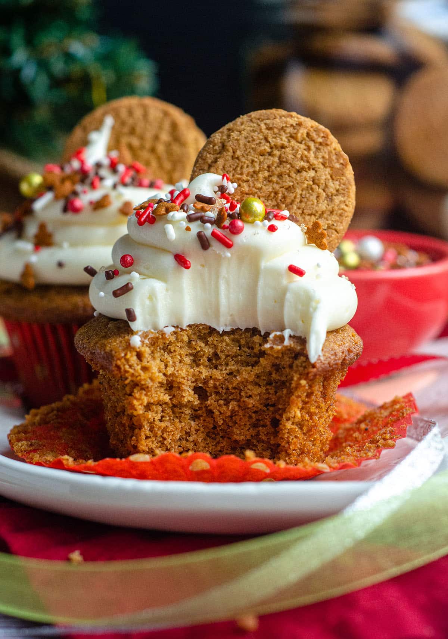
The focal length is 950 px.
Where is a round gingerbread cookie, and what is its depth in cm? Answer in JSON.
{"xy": [286, 167], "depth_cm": 24.7}
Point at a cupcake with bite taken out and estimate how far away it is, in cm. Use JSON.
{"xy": [231, 301], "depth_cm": 23.0}
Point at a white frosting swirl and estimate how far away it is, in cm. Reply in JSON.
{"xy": [226, 279], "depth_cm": 22.9}
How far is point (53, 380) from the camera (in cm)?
30.6
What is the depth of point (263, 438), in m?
0.240
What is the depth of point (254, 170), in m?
0.247
